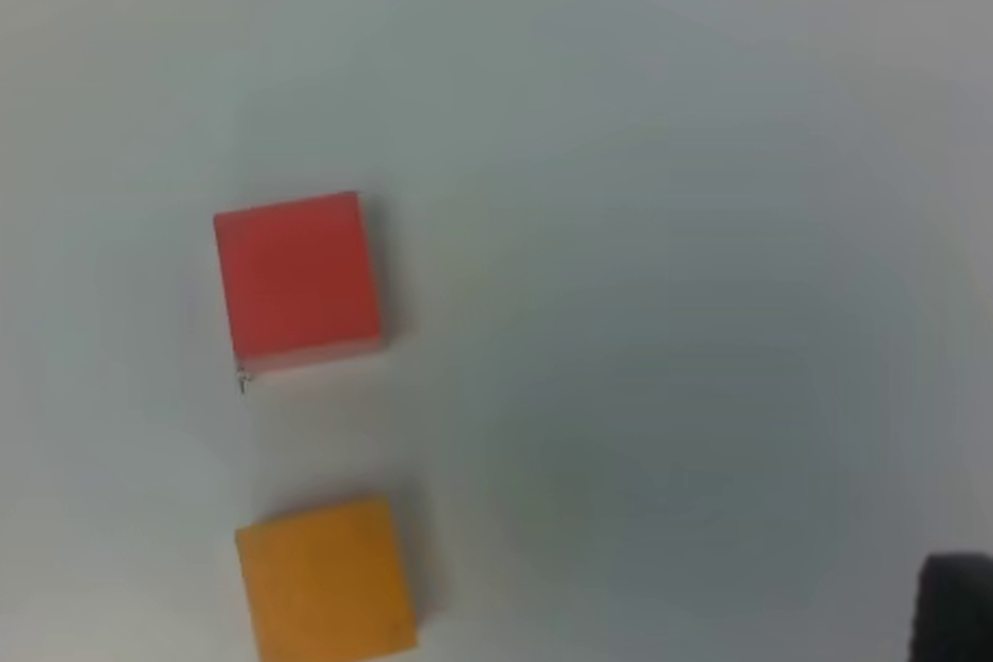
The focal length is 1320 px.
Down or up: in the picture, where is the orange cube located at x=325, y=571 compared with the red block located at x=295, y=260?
down
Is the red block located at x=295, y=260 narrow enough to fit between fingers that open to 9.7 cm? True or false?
true
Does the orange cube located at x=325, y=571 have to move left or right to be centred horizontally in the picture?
right
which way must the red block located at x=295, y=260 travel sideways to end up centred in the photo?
right
